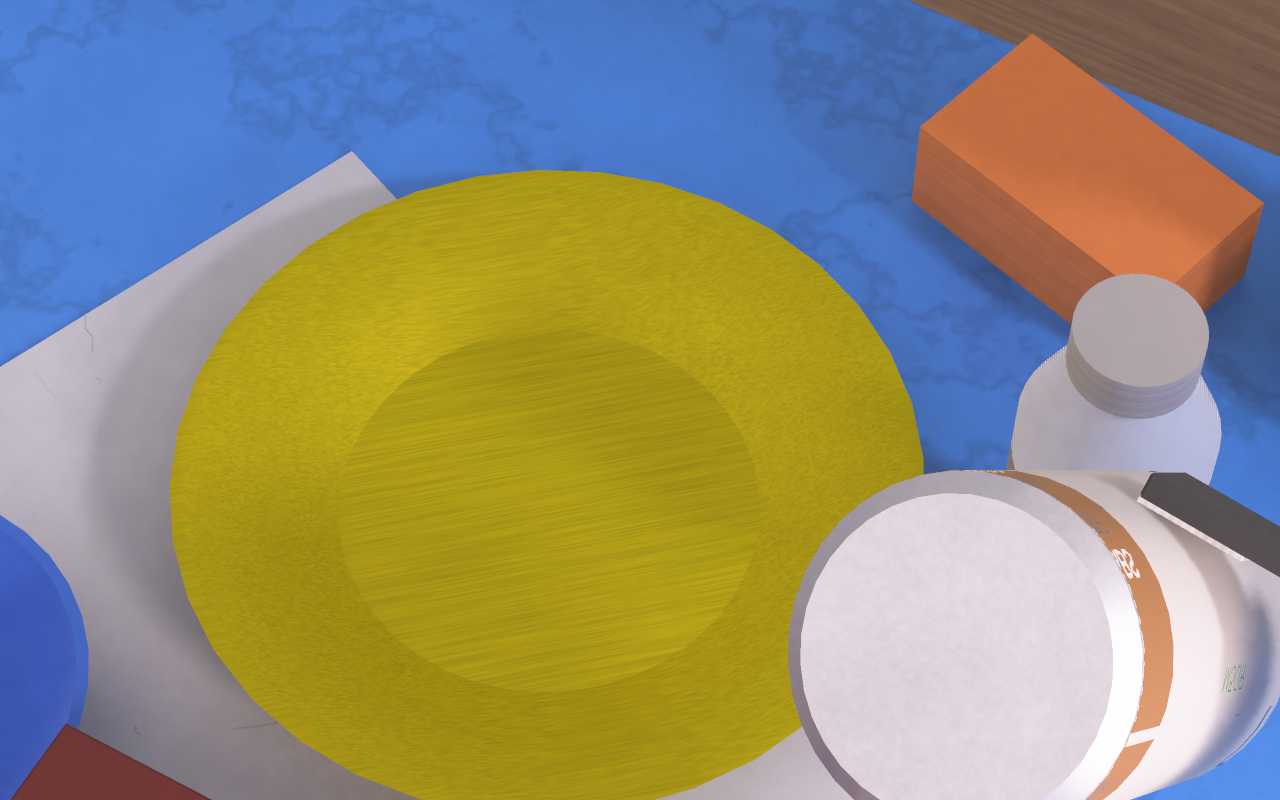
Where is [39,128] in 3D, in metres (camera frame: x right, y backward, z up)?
(-0.167, -0.895, 0.076)

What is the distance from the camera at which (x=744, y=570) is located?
31.97 inches

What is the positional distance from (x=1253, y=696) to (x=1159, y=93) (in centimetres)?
114.4

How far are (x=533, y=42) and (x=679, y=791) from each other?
0.814 ft

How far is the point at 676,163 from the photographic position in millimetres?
887

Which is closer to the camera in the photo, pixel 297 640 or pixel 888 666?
pixel 888 666

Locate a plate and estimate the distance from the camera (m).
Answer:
(531,485), 0.826 m

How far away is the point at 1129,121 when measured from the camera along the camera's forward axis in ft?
2.80

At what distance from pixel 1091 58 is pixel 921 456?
0.98 m

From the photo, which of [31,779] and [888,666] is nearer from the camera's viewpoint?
[888,666]

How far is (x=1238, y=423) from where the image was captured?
0.84 meters

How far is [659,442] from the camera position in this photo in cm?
83.3

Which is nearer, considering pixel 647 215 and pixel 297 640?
pixel 297 640

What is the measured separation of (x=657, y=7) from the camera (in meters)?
0.92

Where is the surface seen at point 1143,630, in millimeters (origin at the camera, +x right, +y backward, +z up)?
(87, -556, -40)

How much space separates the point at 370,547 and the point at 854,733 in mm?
268

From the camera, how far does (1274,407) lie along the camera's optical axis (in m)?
0.84

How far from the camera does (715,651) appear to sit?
2.612 ft
